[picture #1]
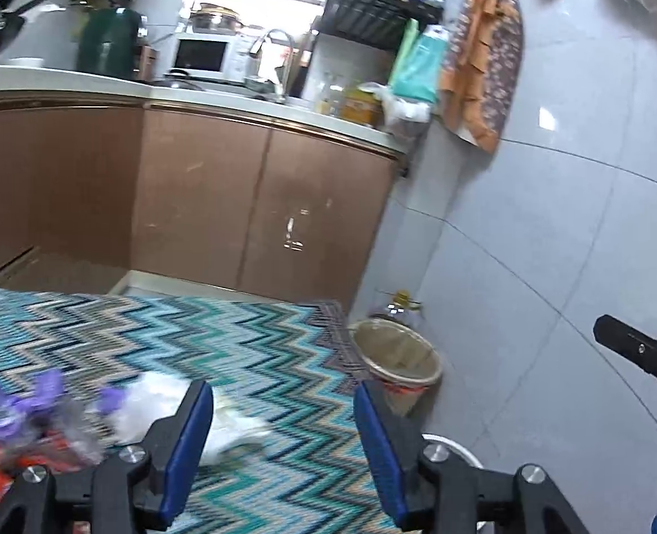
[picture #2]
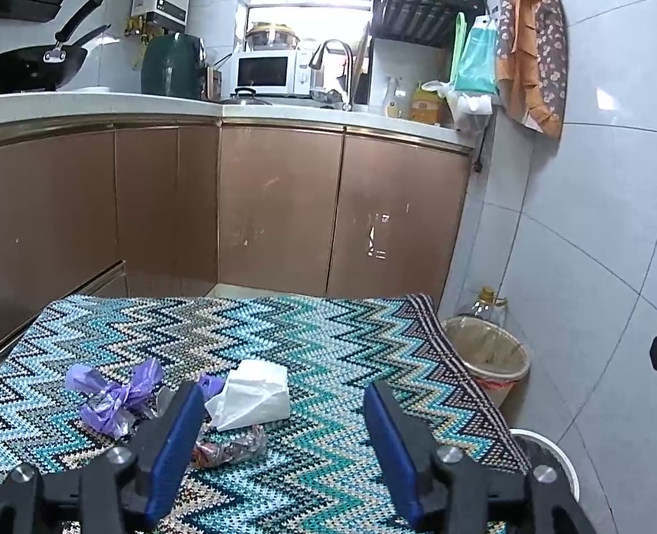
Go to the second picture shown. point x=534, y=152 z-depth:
90.2 centimeters.
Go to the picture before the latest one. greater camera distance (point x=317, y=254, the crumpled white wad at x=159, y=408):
Point x=317, y=254.
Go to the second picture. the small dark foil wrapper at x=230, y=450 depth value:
24.3 centimeters.
